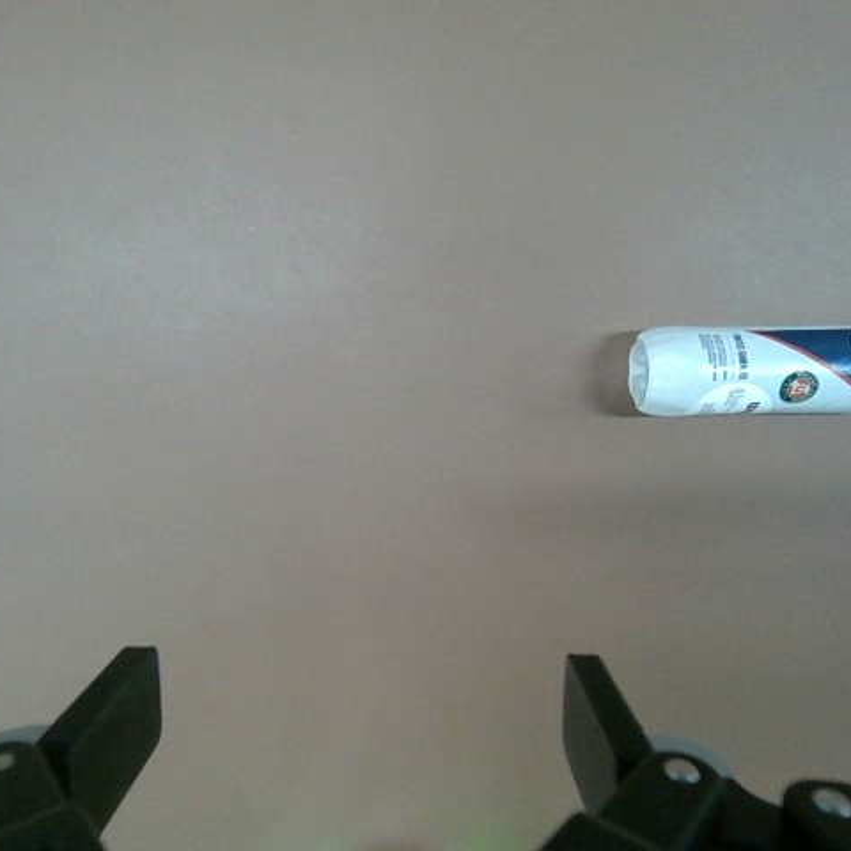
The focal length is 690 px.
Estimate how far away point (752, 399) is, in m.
0.552
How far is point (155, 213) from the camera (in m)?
0.611
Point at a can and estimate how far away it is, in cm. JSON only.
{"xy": [844, 367], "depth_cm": 53.9}
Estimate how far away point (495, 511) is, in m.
0.643
